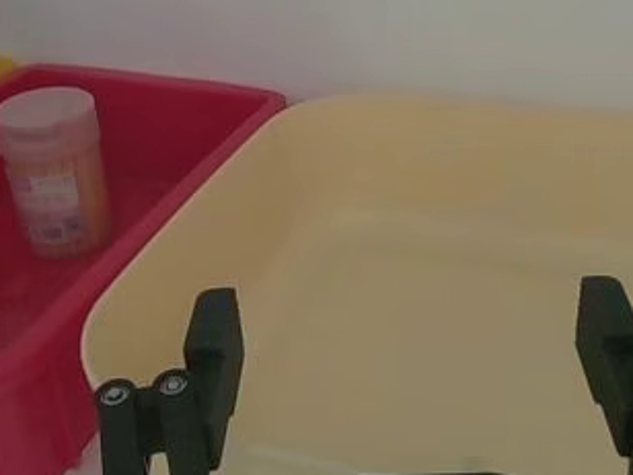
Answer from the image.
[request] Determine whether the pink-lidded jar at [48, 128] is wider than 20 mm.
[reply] yes
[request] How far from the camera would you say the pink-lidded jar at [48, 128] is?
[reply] 39.1 cm
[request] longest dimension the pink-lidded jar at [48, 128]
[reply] 8.9 cm
